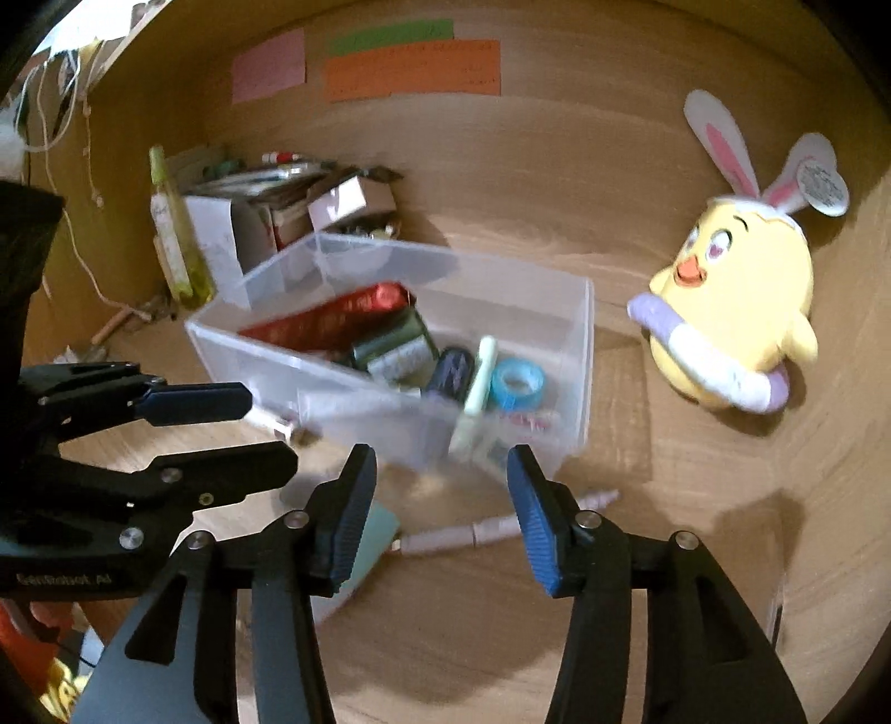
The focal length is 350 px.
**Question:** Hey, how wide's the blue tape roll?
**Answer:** 3.7 centimetres

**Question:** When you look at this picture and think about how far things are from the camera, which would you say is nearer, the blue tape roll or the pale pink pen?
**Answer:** the pale pink pen

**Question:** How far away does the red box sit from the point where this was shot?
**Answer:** 23.0 centimetres

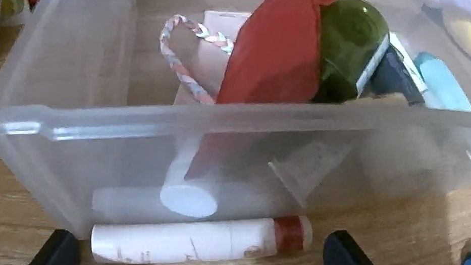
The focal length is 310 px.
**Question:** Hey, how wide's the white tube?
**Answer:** 1.5 centimetres

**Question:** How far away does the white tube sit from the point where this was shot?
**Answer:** 10.9 centimetres

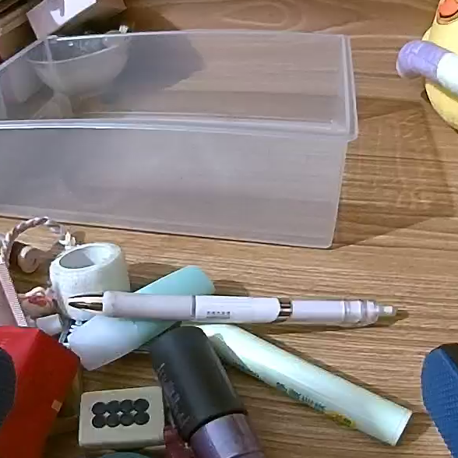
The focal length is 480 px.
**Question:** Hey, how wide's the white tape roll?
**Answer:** 3.7 centimetres

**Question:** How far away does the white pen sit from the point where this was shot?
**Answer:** 20.6 centimetres

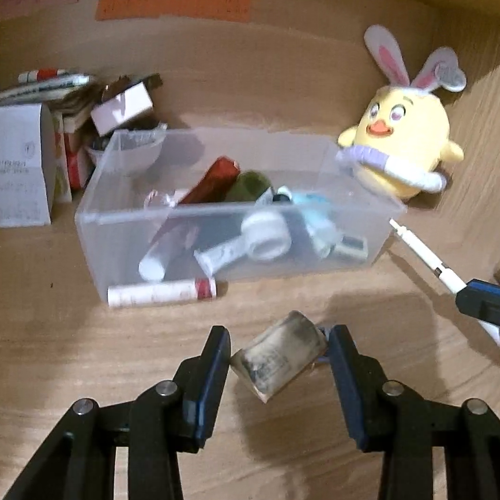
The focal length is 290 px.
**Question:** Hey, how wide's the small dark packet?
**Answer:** 2.4 centimetres

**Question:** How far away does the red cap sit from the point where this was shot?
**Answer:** 21.0 centimetres

